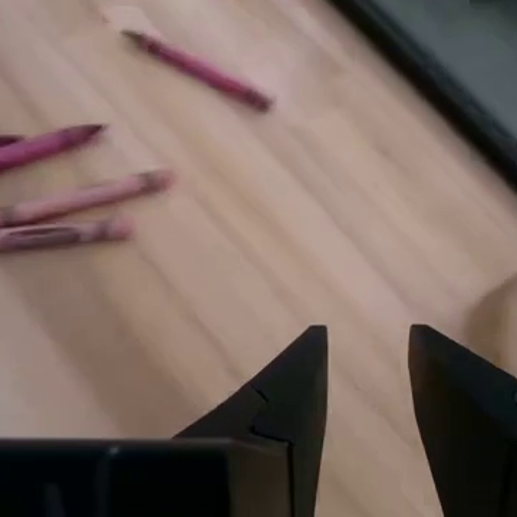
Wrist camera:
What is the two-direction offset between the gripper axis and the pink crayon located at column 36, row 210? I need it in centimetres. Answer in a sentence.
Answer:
To center the pink crayon located at column 36, row 210 on the tool axis, the gripper moves 14cm to the left and 1cm up.
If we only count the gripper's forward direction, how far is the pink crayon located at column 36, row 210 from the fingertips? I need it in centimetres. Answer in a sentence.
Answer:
The axial distance from the jaws to the pink crayon located at column 36, row 210 is 10cm.
